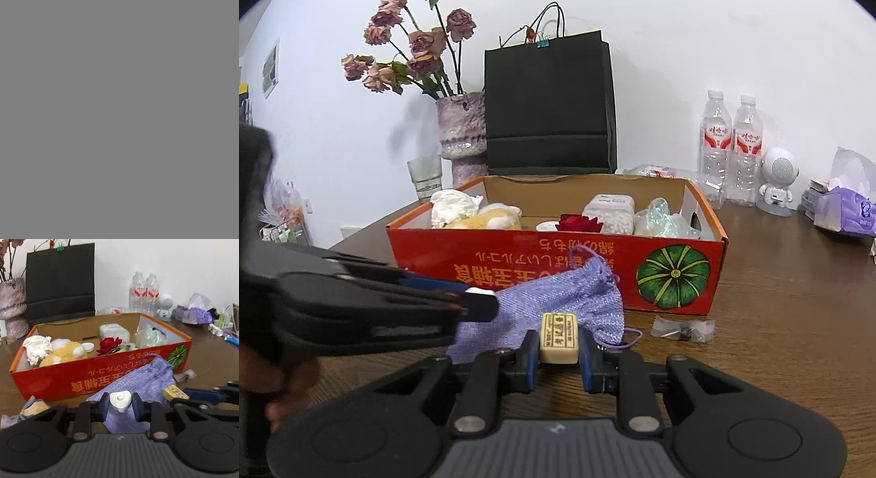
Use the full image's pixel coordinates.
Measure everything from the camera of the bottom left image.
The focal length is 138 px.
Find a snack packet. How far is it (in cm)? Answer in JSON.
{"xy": [31, 407], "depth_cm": 16.3}
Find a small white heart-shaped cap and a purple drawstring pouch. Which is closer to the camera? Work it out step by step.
Small white heart-shaped cap: pixel (120, 401), depth ≈ 13.6 cm
Purple drawstring pouch: pixel (137, 380), depth ≈ 20.9 cm
Comparison: 13.6 < 20.9
Closer to the camera: small white heart-shaped cap
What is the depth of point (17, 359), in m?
0.178
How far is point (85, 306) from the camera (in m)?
0.454
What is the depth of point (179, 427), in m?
0.074
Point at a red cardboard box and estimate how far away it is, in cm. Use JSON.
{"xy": [89, 378], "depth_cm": 20.3}
